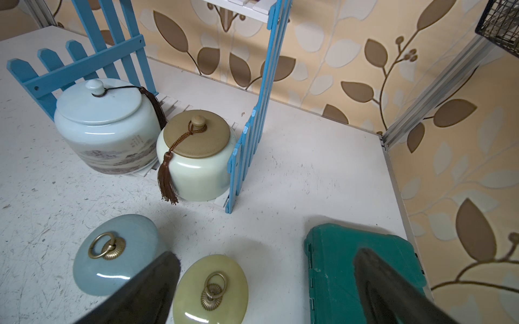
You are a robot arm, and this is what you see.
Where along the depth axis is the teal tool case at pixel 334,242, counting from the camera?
11.7 inches
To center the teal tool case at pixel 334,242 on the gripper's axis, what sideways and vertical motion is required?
right by 4.5 inches, down by 6.3 inches
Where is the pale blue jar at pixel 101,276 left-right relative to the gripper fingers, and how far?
left by 6.5 inches
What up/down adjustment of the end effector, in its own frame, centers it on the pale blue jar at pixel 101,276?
down by 3.7 inches
